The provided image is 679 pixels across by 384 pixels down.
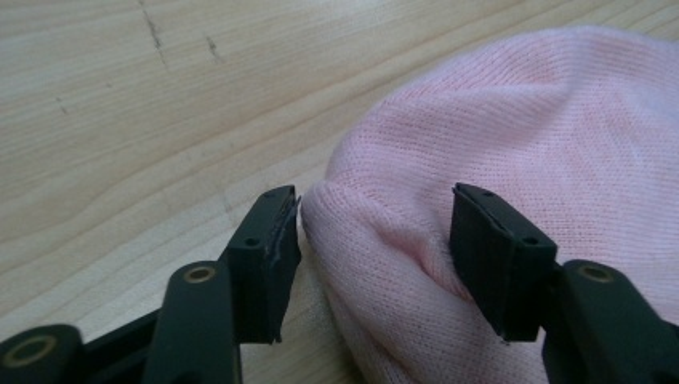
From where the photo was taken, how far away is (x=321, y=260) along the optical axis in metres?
0.096

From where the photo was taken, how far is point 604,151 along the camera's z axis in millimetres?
137

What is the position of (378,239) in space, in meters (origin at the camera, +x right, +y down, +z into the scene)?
(0.011, 0.013, 0.096)

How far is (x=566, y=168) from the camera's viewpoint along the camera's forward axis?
0.131m

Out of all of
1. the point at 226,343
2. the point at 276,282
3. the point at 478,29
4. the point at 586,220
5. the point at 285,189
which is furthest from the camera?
the point at 478,29

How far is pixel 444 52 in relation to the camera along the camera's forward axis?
0.533 ft

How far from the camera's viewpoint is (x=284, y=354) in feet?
0.377

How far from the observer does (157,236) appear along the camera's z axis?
0.408ft

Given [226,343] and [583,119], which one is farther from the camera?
[583,119]

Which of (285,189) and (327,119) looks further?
(327,119)

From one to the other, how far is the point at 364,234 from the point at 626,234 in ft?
0.310

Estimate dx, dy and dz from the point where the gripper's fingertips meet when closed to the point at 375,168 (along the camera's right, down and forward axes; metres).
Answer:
(0.001, -0.015, -0.007)

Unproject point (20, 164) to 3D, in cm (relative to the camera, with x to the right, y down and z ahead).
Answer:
(-12.1, -1.1, 13.0)

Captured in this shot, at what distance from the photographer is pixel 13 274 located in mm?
117

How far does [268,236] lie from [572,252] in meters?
0.099

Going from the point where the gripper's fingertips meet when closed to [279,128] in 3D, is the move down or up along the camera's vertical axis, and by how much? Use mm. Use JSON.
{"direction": "up", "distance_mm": 34}

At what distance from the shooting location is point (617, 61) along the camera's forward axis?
153 mm

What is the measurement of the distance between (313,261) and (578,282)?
0.255 ft

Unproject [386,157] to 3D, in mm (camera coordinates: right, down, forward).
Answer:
(15, -11, 111)

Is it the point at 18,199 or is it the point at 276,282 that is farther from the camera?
the point at 18,199

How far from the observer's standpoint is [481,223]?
3.22 inches

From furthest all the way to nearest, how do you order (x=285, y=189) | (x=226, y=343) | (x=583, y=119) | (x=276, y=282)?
(x=583, y=119) → (x=285, y=189) → (x=276, y=282) → (x=226, y=343)

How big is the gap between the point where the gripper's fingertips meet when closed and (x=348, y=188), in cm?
1.8

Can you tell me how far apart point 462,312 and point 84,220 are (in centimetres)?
13.1

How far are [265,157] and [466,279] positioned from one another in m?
0.087

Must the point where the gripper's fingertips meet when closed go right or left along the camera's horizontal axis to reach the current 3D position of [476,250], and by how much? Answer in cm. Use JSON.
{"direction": "right", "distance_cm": 2.4}

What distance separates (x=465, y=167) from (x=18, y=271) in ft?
0.518
